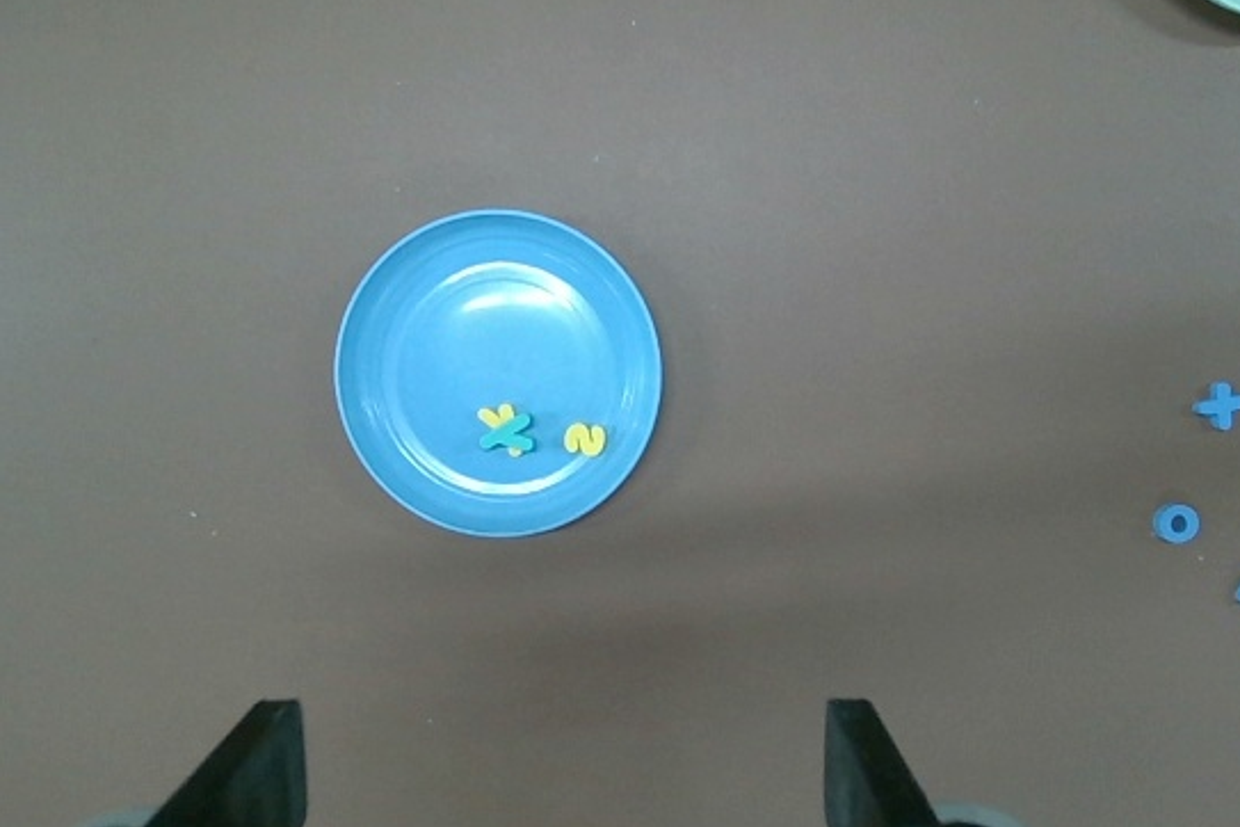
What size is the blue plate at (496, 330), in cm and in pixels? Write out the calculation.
Physical span ≈ 19.7 cm
Opposite edges: (334, 373), (661, 373)
Span in pixels = 661 − 334 = 327 px
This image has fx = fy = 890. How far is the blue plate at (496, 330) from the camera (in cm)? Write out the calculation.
Distance = focal length × physical span ÷ span in pixels = 890 × 19.7 ÷ 327 = 53.6 cm
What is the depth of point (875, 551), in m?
0.56
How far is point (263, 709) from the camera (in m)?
0.14
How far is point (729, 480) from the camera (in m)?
0.56
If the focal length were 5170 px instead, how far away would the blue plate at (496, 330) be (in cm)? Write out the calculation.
Distance = focal length × physical span ÷ span in pixels = 5170 × 19.7 ÷ 327 = 311.5 cm
